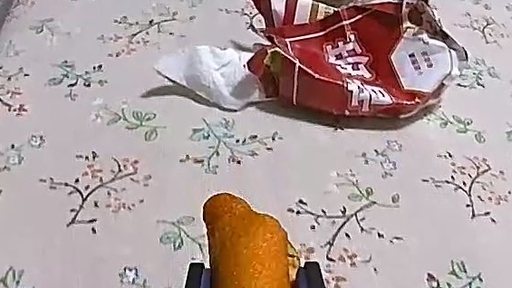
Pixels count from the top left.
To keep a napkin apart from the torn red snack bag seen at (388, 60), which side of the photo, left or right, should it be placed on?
Left
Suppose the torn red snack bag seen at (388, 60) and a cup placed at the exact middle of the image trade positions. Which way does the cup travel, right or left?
Right
